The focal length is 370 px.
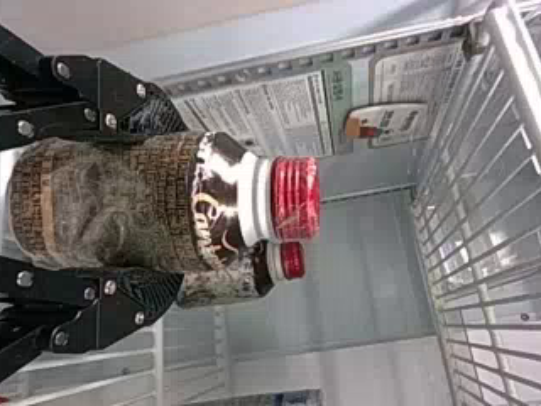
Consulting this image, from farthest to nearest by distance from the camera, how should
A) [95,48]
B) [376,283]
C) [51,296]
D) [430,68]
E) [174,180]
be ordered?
[376,283] → [430,68] → [95,48] → [174,180] → [51,296]

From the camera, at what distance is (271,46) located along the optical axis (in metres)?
0.23

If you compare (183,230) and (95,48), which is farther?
(95,48)

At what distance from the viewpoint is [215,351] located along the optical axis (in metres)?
0.47

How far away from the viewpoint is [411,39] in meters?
0.23

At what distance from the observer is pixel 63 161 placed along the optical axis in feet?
0.46

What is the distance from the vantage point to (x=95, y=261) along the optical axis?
0.15 metres

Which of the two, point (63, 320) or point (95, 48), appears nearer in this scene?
point (63, 320)

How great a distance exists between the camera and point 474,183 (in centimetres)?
25.5

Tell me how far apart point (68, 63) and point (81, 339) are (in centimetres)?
8.2

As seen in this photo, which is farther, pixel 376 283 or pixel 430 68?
pixel 376 283

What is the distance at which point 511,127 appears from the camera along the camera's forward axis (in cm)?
20.2

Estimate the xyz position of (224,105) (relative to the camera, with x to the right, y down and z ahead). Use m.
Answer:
(-0.034, -0.074, 0.283)

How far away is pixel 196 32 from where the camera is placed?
0.22 m

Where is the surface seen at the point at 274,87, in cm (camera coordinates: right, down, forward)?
(0.4, -8.4, 26.6)

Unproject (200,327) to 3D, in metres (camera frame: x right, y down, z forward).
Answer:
(-0.083, 0.150, 0.452)

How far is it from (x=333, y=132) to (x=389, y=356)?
0.28 meters

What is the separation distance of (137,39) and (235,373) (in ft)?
1.32

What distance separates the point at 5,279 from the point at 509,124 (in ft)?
0.78

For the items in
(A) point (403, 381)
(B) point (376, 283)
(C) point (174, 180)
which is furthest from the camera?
(B) point (376, 283)

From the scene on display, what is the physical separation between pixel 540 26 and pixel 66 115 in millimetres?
275

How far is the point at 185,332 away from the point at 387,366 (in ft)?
0.79

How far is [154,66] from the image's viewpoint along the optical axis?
240 millimetres
